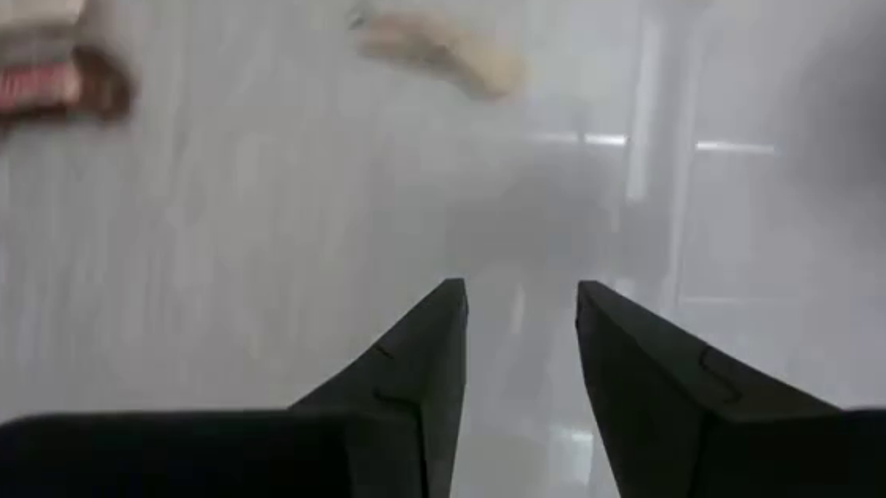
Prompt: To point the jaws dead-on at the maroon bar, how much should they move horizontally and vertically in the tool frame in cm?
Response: 21.3 centimeters to the left and 2.9 centimeters up.

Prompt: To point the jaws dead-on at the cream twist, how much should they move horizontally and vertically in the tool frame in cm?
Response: 2.7 centimeters to the left and 4.4 centimeters up.

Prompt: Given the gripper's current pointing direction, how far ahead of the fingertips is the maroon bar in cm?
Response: Estimated 14.5 centimeters.

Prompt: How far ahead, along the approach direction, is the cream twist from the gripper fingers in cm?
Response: 15.0 centimeters along the approach axis.

